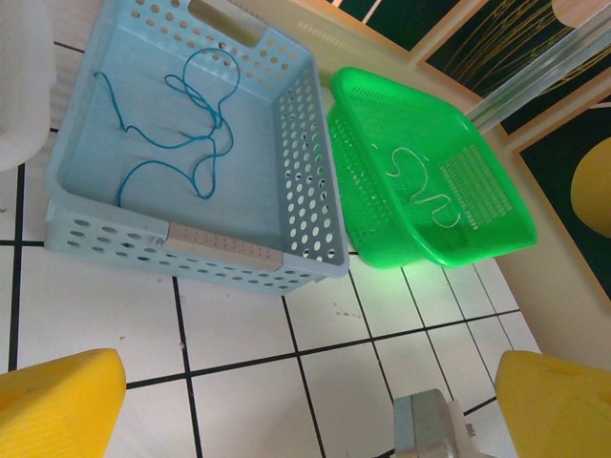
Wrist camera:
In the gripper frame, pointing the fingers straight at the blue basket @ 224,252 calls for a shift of 51 millimetres left and 43 millimetres down.
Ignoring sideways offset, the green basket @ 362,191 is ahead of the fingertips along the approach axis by 320 millimetres.
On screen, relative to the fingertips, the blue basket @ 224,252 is higher.
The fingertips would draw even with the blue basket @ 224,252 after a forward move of 134 millimetres.
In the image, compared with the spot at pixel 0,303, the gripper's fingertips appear lower.
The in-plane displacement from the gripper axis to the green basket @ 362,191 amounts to 60 millimetres right and 72 millimetres down.
